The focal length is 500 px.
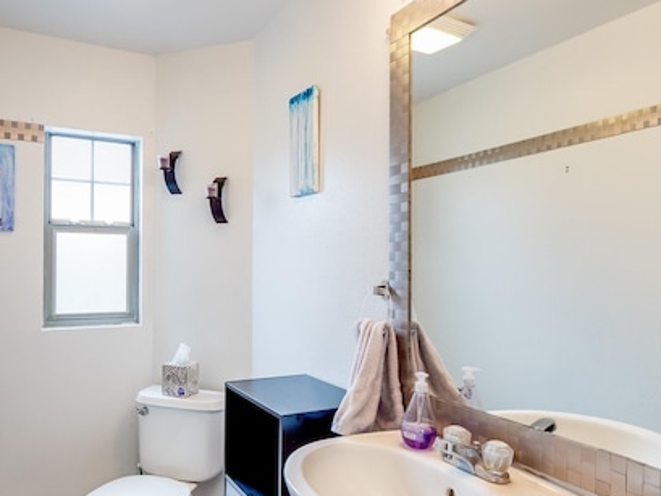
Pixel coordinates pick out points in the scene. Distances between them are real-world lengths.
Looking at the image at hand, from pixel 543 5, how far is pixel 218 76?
65.5 inches

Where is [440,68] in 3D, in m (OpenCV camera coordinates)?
(0.28, -0.47, 1.38)

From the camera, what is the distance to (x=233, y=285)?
7.68 feet

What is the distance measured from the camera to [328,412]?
1407 millimetres

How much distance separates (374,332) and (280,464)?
45 cm

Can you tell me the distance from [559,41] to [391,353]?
2.71 ft

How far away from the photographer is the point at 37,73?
2253mm

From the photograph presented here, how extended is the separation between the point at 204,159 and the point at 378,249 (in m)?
1.24

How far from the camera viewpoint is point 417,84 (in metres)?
1.43

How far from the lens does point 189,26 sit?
2.24 m

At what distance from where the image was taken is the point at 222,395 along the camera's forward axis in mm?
2270

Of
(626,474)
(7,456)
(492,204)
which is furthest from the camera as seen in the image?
(7,456)

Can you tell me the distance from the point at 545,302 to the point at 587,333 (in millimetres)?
111

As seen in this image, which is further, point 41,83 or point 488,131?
point 41,83

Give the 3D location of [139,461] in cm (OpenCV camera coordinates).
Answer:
(-93, 104, 228)

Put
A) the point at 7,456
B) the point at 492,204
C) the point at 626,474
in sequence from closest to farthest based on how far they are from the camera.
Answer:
the point at 626,474, the point at 492,204, the point at 7,456

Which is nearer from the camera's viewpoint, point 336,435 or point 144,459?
point 336,435

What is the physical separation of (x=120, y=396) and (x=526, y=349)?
1993 mm

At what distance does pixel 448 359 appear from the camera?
1.31 metres

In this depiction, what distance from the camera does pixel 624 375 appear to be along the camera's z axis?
94cm

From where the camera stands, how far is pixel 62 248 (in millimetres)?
2354

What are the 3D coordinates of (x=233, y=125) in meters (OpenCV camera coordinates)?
(-0.48, -0.59, 2.39)

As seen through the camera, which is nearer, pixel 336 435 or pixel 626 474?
pixel 626 474
